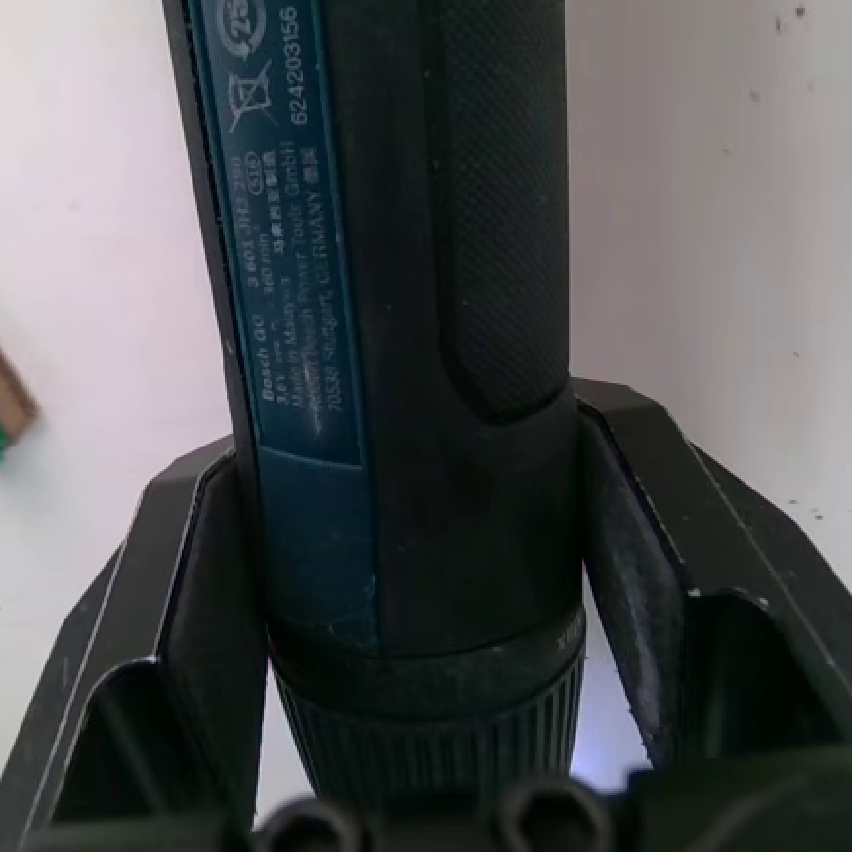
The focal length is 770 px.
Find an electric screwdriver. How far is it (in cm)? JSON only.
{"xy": [374, 110], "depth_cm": 6.1}
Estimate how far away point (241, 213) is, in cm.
6.7
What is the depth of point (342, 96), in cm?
6.1
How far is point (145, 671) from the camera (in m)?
0.06
